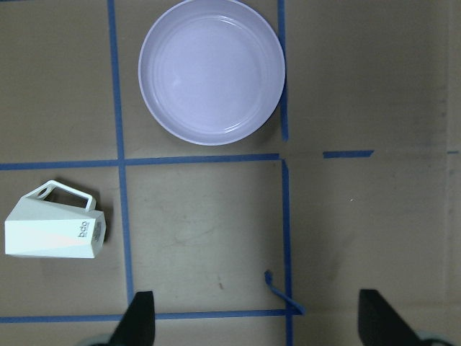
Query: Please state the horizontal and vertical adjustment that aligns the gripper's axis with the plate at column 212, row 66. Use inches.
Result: Left 1.6 inches; up 6.9 inches.
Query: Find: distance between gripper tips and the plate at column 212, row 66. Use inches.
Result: Approx. 15.0 inches.
